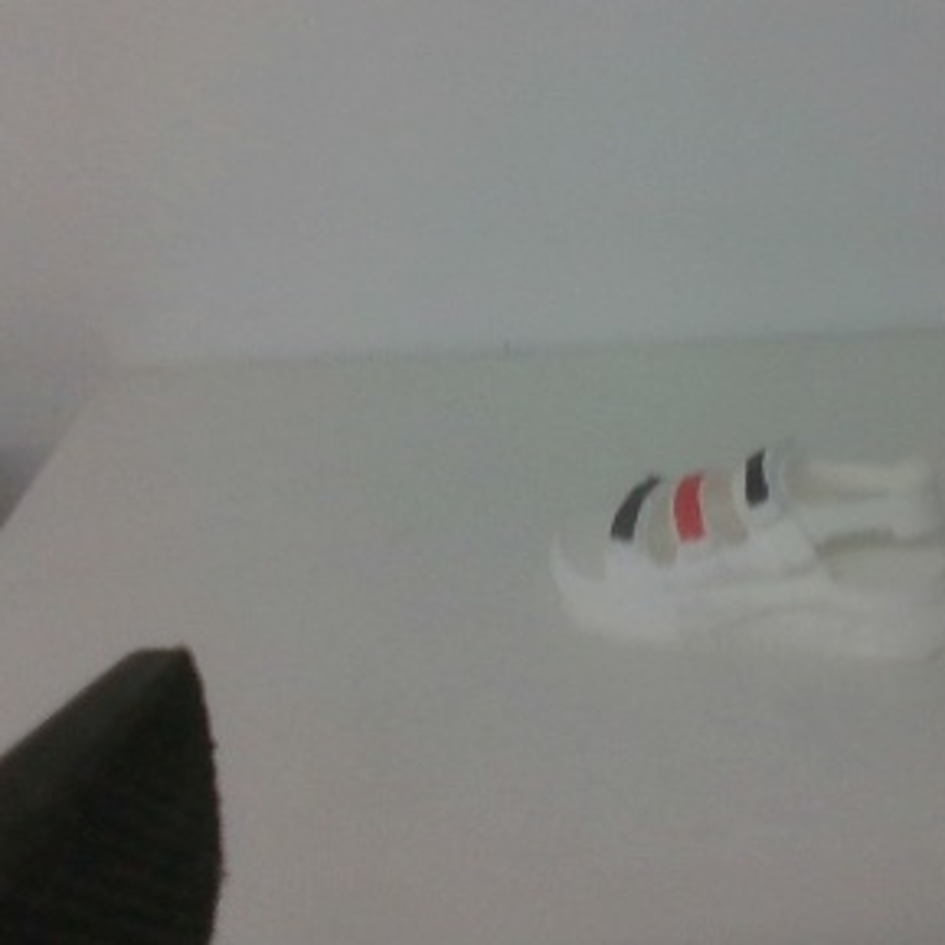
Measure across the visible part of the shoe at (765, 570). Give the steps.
True size ~ 6.2 cm
Edges: (759, 649), (775, 446)
Size in pixels = sqrt((775 - 759)**2 + (649 - 446)**2) = 204 px
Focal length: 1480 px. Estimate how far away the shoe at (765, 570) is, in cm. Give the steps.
Distance = focal length * true size / size in pixels = 1480 * 6.2 / 204 = 45.0 cm
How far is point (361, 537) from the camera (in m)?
0.527
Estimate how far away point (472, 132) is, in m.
0.626
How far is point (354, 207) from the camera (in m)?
0.637
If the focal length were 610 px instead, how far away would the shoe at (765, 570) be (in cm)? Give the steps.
Distance = focal length * true size / size in pixels = 610 * 6.2 / 204 = 18.5 cm
